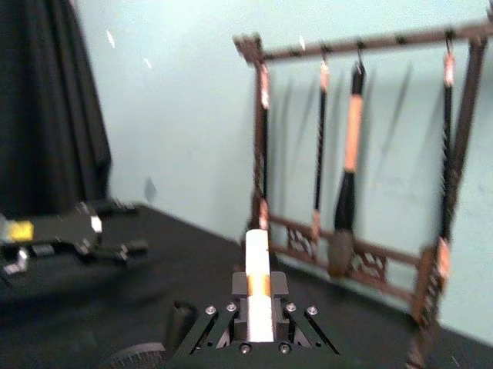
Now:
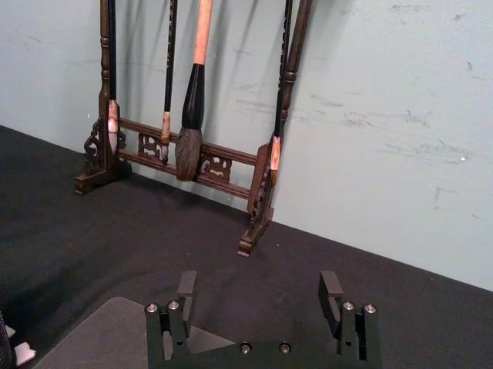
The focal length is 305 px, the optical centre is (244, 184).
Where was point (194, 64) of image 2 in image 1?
[345, 172]
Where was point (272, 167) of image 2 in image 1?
[441, 272]
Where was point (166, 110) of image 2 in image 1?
[315, 209]
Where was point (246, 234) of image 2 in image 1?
[416, 348]
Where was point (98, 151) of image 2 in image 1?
hidden
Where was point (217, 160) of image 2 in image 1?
[370, 257]
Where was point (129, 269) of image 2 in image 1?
out of view
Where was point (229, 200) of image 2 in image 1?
[381, 296]
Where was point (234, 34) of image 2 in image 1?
[379, 131]
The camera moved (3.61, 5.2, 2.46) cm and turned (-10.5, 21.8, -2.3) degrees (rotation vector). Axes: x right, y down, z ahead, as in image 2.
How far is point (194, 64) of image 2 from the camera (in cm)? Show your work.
Match in image 1: (345, 172)
Lens distortion: small
Without the rotation = (345, 172) rotated by (10.5, -21.8, 2.3) degrees = (228, 118)
Disparity in y = 118 - 64 = 54 px
Pixels from centre = 118 - 184 = -66 px
Depth = (focal length · move down - pixels from centre · move ahead) / disparity = (305 · 5.2 - (-66) · 2.46) / 54 = (1586 - (-162.36)) / 54 = 1748.36 / 54 = 32.4 cm
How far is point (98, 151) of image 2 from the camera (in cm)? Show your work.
Match in image 1: hidden, so can't triangulate
Depth ≈ 43.0 cm
